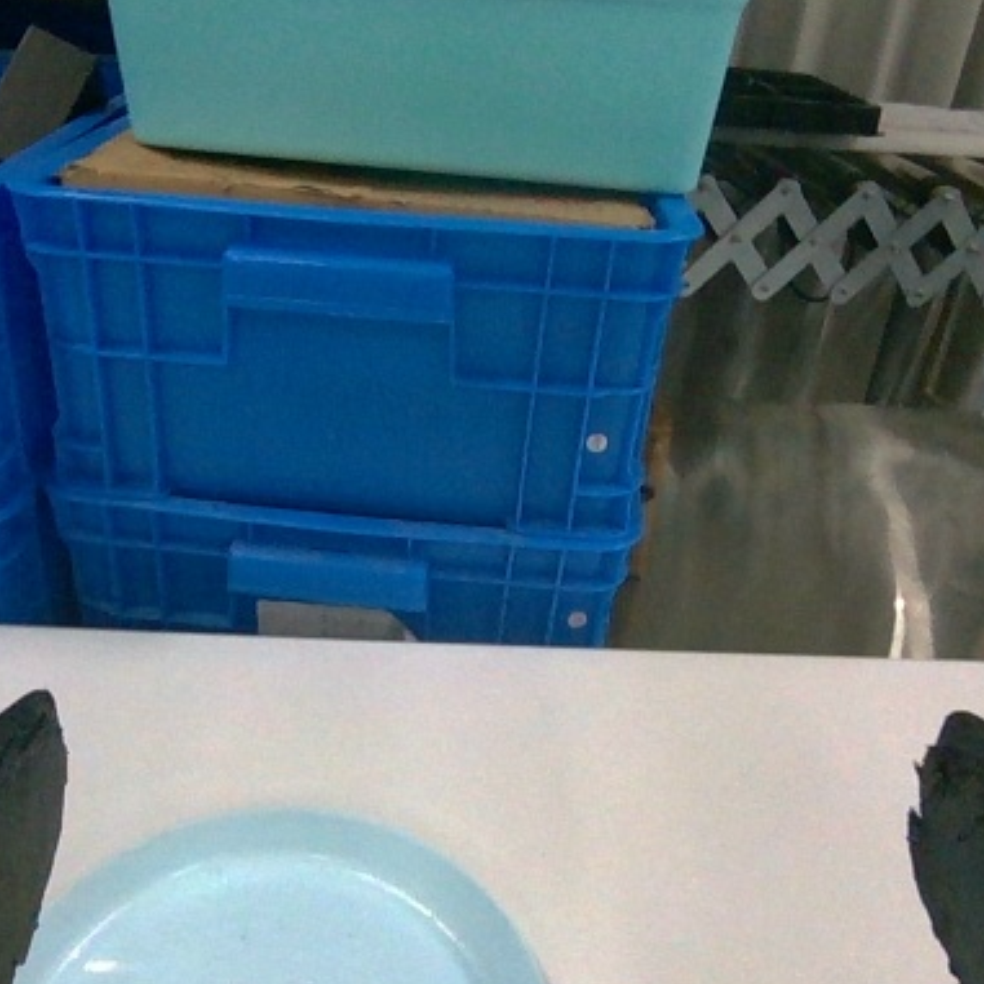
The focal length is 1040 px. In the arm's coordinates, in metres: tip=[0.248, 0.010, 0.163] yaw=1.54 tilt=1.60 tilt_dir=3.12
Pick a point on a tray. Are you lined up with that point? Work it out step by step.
Tray: pixel (267, 972)
Spot straight below the gripper: below the picture
Gap right in the picture ~ -0.048 m
Gap up in the picture ~ 0.157 m
Picture right, in the arm's axes = (cos(yaw), sin(yaw)) = (cos(1.54), sin(1.54)) = (0.031, 1.000)
Picture up, in the arm's axes = (-sin(yaw), cos(yaw)) = (-1.000, 0.031)
Move = gap right * picture right + gap up * picture up = -0.048 * (0.031, 1.000) + 0.157 * (-1.000, 0.031) = (-0.158, -0.043) m
Goal = tip + move = (0.248, 0.010) + (-0.158, -0.043) = (0.090, -0.033) m
Length of the move = sqrt((-0.158)**2 + (-0.043)**2) = 0.164 m
Lined up (within 0.02 m)? 0.164 >= 0.02, so no
